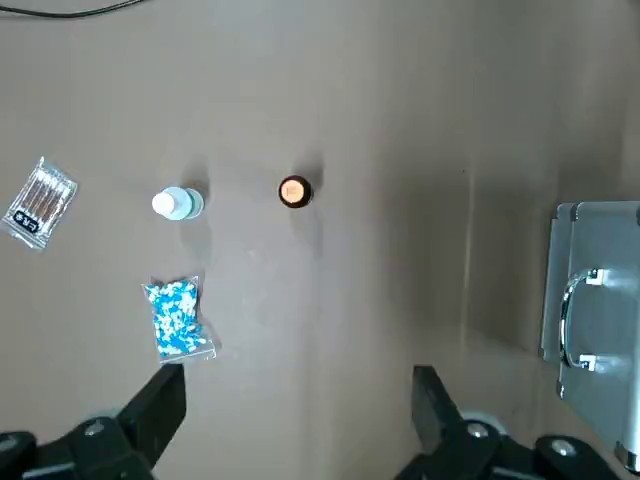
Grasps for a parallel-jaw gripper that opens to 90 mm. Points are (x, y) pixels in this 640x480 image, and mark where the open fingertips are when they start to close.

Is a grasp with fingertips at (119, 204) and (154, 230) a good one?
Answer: No

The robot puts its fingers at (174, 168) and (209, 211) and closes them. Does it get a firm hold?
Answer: No

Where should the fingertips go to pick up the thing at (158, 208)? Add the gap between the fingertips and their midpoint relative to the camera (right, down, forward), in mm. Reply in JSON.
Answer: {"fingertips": [[176, 179], [177, 226]], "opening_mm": 65, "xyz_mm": [-200, -58, 536]}

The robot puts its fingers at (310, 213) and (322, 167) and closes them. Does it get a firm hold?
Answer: No

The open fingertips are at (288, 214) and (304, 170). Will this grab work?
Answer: Yes

